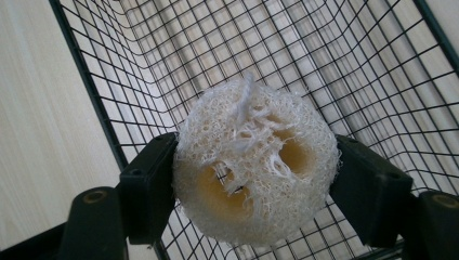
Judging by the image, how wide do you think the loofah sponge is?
approximately 5.3cm
